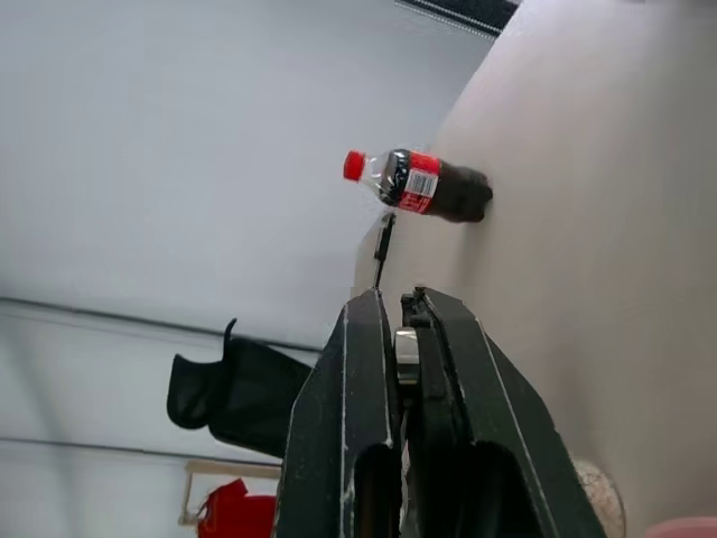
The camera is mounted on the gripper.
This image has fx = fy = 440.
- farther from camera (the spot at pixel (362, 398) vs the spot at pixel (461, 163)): the spot at pixel (461, 163)
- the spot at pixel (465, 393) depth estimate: 6.2 cm
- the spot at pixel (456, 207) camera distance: 44.7 cm
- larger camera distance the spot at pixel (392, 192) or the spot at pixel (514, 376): the spot at pixel (392, 192)
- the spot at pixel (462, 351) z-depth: 6.9 cm
